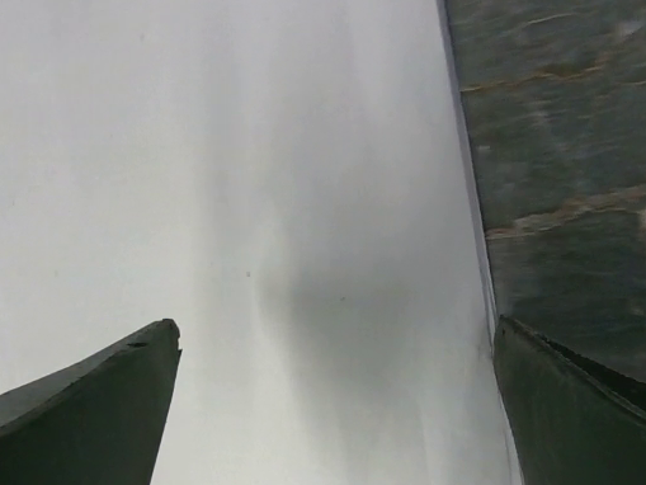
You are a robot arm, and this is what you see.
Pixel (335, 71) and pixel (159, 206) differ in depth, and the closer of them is pixel (335, 71).
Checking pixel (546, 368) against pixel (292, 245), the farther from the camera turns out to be pixel (292, 245).
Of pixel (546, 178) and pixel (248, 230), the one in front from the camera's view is pixel (546, 178).
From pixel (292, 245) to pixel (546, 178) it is 7.7 cm.
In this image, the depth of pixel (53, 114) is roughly 20.4 cm.
